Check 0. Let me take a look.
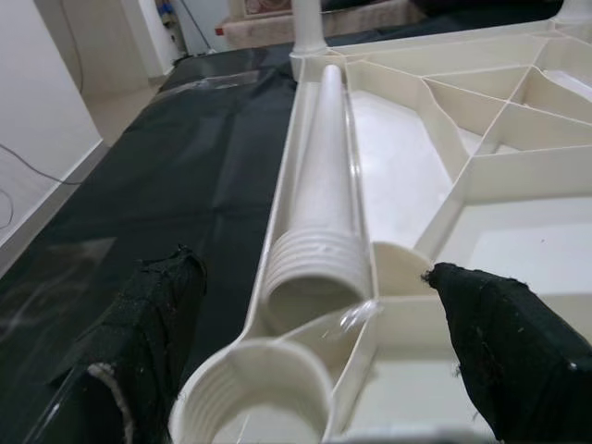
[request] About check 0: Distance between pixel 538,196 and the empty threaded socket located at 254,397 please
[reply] ~8.2in
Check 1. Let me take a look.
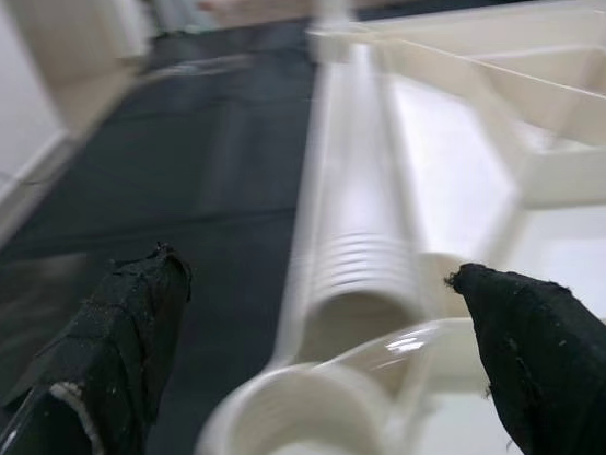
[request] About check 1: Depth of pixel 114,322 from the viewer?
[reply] ~2.7in
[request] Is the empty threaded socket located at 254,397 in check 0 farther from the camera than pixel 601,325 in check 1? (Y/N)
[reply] Y
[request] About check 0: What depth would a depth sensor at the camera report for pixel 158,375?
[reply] ~2.8in
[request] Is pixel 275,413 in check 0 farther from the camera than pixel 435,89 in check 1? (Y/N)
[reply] N
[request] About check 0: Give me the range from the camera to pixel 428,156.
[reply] ~11.2in
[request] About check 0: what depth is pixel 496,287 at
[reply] ~3.0in
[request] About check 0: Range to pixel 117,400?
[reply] ~2.4in
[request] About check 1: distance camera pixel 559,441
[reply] ~2.7in
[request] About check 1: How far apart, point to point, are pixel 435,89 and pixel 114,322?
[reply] ~14.4in
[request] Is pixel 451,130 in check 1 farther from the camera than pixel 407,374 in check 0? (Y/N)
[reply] Y
